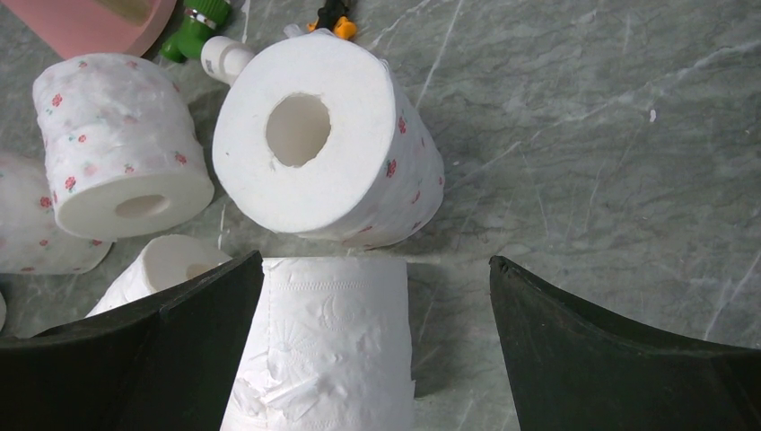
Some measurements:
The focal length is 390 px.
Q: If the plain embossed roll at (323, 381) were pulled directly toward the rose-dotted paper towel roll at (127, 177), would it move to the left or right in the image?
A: left
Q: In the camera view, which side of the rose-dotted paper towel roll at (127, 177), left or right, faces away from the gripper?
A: left
